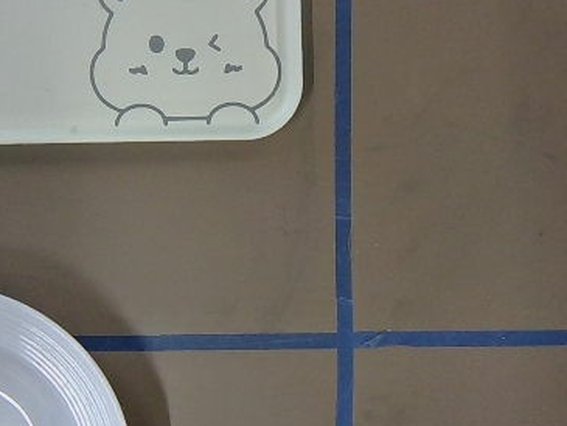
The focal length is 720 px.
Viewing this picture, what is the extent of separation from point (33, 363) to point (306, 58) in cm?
24.5

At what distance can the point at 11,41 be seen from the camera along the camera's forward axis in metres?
0.44

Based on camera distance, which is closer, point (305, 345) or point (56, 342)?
point (56, 342)

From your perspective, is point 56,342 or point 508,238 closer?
point 56,342

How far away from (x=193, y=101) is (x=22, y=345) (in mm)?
176

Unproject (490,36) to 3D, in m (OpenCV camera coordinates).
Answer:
(0.129, -0.110, 0.444)

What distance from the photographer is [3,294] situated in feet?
1.47

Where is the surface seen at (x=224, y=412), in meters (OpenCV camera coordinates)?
(-0.037, 0.125, 0.451)

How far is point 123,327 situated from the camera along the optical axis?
45.0 centimetres

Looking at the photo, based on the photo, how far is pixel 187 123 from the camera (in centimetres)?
44.3

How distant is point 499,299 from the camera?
1.474ft

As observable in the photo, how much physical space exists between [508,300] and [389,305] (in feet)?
0.25

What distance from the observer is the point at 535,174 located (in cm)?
44.7

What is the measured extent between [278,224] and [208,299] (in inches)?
2.51

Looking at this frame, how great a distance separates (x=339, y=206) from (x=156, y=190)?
0.11m

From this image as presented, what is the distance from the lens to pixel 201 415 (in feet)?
1.48

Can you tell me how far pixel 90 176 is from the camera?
1.464 ft

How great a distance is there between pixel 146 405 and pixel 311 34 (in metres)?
0.25

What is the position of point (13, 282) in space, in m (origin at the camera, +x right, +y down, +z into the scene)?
(-0.167, 0.043, 0.449)

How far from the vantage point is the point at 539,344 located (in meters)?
0.45
